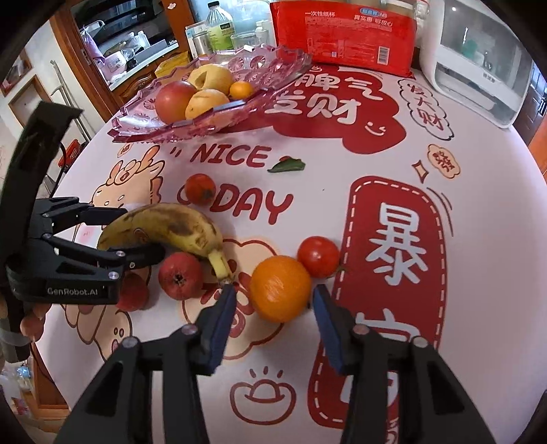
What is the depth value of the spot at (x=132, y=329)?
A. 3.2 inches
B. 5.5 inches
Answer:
B
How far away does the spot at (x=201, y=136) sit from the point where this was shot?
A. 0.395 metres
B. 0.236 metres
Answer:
B
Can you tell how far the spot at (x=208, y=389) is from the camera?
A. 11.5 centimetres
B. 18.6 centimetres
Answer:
A
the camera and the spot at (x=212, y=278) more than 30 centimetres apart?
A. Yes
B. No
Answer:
B
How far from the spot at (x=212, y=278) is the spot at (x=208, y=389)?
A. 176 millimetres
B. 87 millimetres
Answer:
B
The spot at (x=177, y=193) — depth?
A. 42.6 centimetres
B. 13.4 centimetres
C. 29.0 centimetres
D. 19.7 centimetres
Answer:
D
